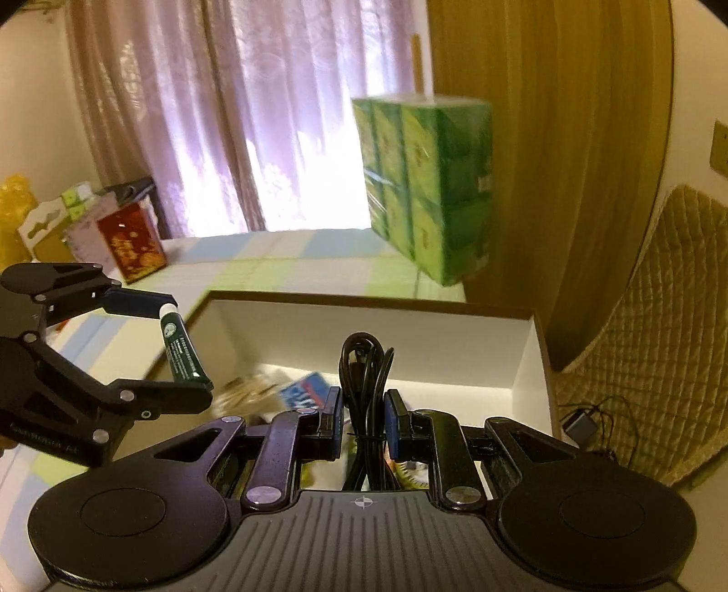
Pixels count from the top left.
Measured point to point, the tube at (182, 353) and the surface at (474, 345) are 25 cm apart.
In camera coordinates, the surface at (474, 345) has a depth of 32 cm.
Measured in 3D, the distance from the surface at (132, 67) to the surface at (492, 445) is 195 cm.
The surface at (495, 457) sits 8 cm from the camera.
The camera's distance to the tube at (182, 353) comes out to 18 cm.
The picture puts the surface at (303, 178) at a depth of 145 cm.
